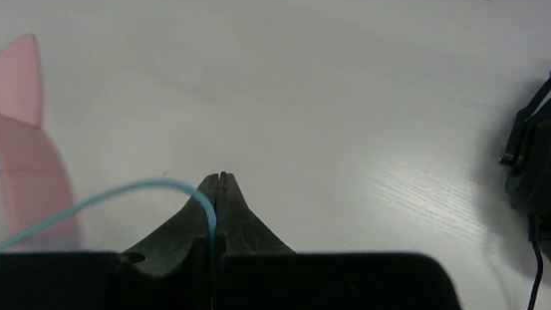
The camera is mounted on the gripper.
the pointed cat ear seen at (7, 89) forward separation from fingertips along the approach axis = 5.4 centimeters.
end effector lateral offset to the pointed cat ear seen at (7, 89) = Left 10.2 centimeters.
